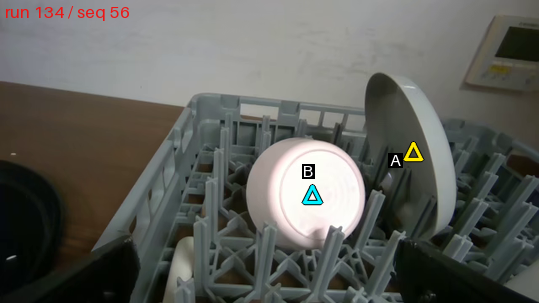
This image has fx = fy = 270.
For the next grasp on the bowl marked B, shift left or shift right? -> right
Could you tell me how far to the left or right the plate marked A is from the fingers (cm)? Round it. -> 16 right
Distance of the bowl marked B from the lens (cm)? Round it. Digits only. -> 25
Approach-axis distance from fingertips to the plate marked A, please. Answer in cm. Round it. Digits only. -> 20
